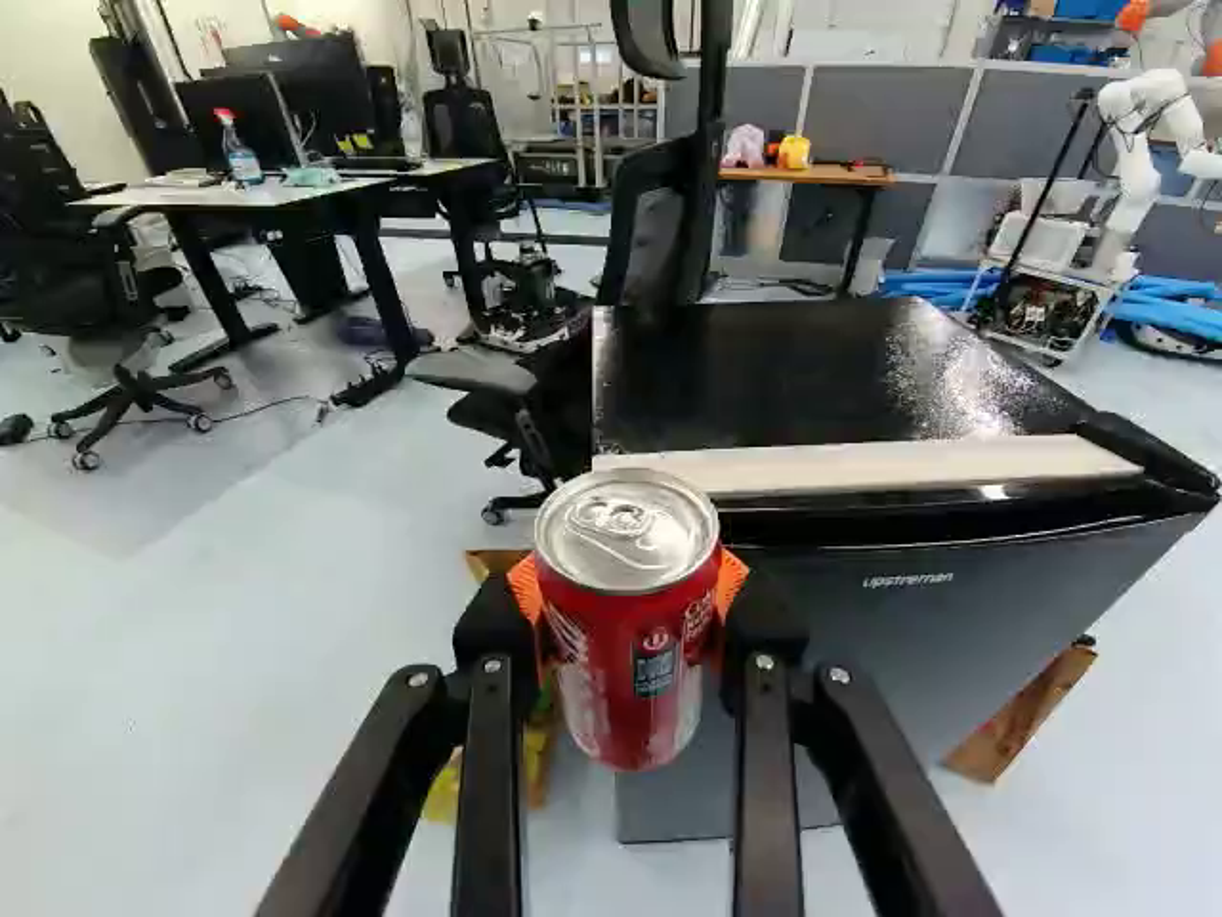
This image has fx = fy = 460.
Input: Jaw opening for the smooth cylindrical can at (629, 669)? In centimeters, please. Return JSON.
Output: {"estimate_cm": 5.1}
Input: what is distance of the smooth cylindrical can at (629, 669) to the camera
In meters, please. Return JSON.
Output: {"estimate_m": 0.140}
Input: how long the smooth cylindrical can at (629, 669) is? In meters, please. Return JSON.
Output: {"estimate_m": 0.110}
